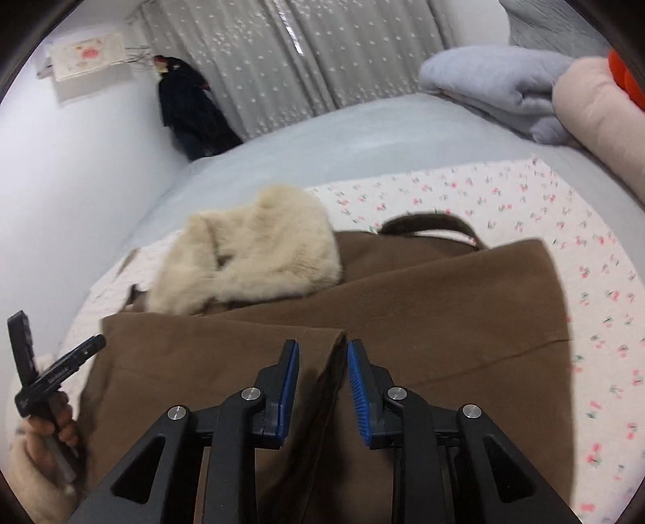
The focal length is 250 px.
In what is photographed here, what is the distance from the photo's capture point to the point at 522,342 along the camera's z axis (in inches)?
3.99

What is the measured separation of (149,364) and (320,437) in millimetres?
174

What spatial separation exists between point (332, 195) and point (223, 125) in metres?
1.865

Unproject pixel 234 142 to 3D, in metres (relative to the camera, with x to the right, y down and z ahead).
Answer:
(-0.711, -1.086, 1.704)

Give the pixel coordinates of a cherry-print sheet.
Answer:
(564, 222)

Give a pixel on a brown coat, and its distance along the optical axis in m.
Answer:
[443, 302], 0.136 m

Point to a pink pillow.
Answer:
(596,117)

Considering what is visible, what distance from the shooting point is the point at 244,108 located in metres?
1.603

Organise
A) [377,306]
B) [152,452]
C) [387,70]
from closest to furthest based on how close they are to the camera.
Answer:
1. [152,452]
2. [377,306]
3. [387,70]

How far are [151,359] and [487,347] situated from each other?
26.0cm

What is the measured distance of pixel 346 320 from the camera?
0.153 meters

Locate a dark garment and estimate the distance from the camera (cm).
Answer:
(189,105), 132.7 cm

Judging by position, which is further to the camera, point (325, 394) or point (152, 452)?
point (325, 394)

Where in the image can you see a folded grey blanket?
(496, 76)

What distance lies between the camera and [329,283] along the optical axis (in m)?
0.178

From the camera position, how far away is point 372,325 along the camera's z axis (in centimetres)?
14.6

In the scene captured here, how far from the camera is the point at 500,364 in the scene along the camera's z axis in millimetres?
100

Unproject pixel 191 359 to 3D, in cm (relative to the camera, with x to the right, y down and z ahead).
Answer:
(-10.2, 6.4, 16.7)

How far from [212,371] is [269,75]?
2093mm

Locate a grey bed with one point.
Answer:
(322,141)

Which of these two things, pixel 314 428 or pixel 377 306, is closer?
pixel 314 428

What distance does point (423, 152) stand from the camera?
31.6 cm

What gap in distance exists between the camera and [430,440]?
0.177 feet
